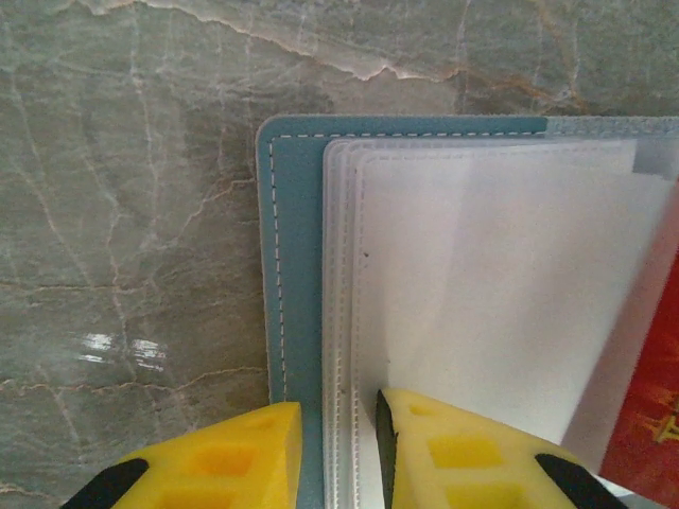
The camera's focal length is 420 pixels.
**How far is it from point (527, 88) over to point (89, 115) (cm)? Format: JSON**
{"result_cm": 8.9}

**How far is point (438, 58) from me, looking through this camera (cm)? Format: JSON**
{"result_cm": 8.5}

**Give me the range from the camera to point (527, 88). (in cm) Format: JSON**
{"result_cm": 9.0}

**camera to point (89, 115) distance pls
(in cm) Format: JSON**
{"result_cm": 7.7}

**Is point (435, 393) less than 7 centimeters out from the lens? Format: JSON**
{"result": false}

